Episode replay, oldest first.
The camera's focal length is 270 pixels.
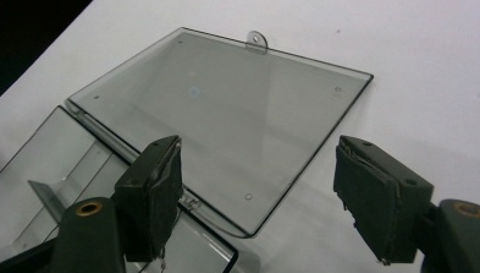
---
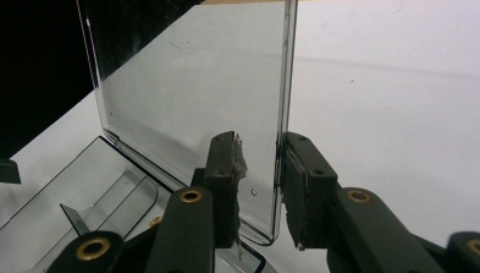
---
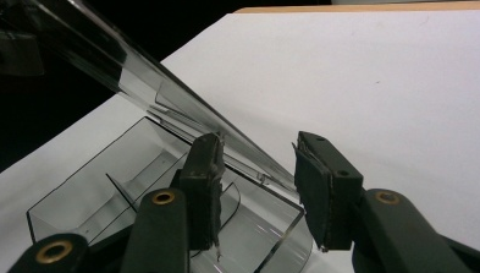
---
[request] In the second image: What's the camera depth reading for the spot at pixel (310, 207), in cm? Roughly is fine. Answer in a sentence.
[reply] The spot at pixel (310, 207) sits about 7 cm away.
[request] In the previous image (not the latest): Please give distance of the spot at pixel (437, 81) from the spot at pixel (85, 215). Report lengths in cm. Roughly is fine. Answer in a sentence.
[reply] The distance is about 29 cm.
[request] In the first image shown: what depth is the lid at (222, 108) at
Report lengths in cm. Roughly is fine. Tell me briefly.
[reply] About 20 cm from the camera.
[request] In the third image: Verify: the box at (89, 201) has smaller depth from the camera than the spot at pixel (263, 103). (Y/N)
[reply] Y
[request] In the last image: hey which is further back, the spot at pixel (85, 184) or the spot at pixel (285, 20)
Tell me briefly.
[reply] The spot at pixel (285, 20), by depth.
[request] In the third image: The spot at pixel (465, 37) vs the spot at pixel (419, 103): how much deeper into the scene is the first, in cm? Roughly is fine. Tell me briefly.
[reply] 4 cm.
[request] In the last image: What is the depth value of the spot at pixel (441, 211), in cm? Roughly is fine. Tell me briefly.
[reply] 15 cm.
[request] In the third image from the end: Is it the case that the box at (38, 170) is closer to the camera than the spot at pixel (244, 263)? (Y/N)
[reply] N
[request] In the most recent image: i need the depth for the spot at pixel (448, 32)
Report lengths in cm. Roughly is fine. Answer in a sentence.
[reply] The depth is 25 cm.
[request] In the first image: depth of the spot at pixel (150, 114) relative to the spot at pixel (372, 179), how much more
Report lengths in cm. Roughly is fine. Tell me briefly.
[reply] 15 cm, approximately.
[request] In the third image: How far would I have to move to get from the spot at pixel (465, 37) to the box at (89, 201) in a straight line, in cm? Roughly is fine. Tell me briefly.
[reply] Straight line: 37 cm.
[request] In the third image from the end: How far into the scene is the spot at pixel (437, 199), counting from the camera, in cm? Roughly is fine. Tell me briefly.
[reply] Somewhere near 13 cm.
